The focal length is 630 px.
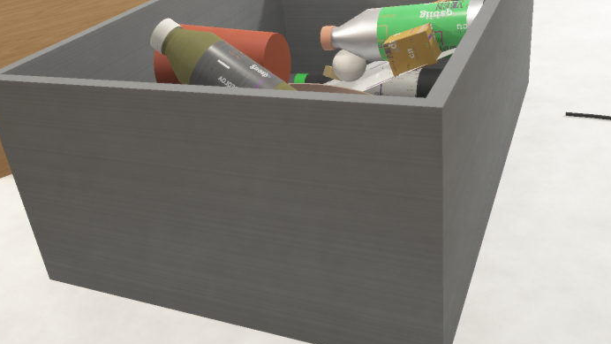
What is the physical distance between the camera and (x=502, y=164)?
729mm

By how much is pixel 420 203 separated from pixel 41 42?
75.0 cm

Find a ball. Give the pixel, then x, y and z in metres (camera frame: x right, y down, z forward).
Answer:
(349, 66), at (0.054, -0.130, 0.778)

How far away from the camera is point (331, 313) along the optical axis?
0.498m

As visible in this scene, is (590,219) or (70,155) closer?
(70,155)

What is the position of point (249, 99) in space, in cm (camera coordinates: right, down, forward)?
(-3.9, -5.0, 42.9)

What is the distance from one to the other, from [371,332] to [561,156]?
390mm

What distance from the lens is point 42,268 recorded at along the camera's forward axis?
0.655 metres

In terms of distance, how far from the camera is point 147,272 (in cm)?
56.7

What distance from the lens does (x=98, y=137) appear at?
50.7 centimetres

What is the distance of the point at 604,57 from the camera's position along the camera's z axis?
1016 mm

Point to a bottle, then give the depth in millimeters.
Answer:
(398,20), 715 millimeters

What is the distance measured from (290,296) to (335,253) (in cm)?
6.7

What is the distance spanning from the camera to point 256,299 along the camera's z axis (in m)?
0.525

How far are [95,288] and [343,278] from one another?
0.274m

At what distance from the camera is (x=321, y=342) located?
51.9cm

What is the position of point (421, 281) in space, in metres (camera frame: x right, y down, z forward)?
(0.081, 0.077, 0.448)
